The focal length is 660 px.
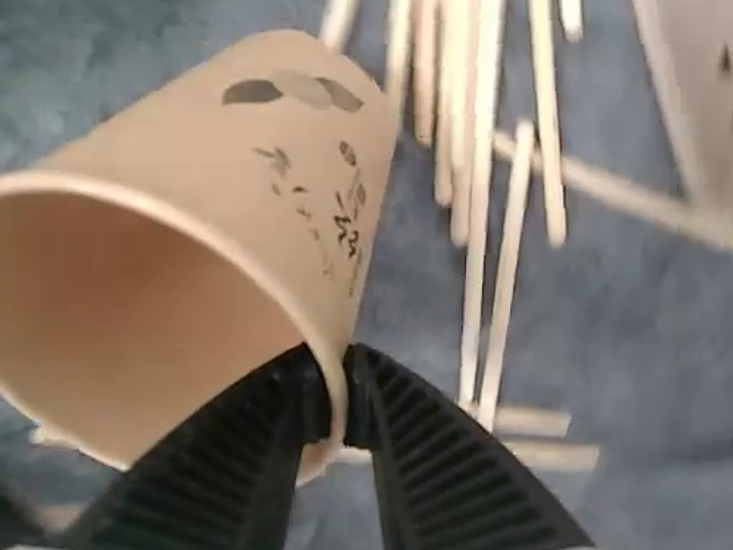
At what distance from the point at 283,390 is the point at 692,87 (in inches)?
5.97

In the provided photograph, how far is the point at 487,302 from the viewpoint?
9.02 inches

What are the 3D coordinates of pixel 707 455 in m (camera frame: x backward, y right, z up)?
(-0.254, 0.128, -0.068)

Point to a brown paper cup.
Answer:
(169, 294)

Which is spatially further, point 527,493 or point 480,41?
point 480,41

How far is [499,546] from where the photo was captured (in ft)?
0.274

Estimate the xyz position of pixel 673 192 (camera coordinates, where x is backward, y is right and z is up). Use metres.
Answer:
(-0.222, 0.103, 0.028)

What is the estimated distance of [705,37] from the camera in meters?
0.171

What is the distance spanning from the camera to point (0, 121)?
20.3cm

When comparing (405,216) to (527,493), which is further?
(405,216)

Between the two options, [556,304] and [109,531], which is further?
[556,304]

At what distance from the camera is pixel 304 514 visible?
0.816 ft

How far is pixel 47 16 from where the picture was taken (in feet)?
0.642

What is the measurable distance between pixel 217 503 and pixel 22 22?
0.170m

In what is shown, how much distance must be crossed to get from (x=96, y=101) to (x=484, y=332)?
0.147 metres

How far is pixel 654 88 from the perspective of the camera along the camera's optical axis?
0.694ft

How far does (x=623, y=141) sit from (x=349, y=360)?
5.52 inches

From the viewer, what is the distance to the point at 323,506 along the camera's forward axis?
0.817 feet
